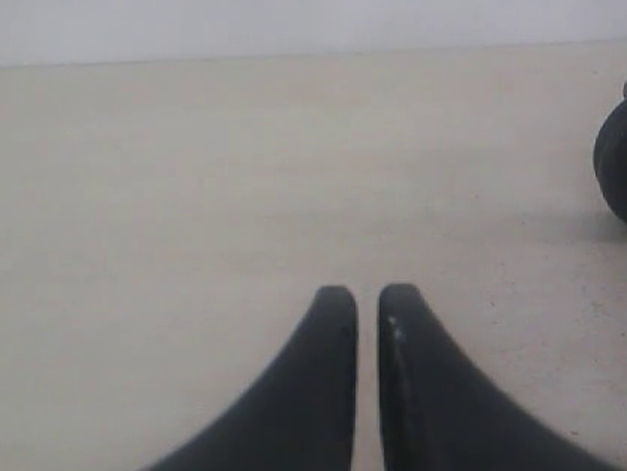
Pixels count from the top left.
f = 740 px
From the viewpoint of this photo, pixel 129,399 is 34.5 cm away.
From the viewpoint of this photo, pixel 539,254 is 39.5 cm away.
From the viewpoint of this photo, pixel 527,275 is 38.3 cm away.
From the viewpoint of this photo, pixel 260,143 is 50.9 cm away.
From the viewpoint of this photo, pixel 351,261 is 40.3 cm away.
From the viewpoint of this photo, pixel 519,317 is 36.1 cm away.
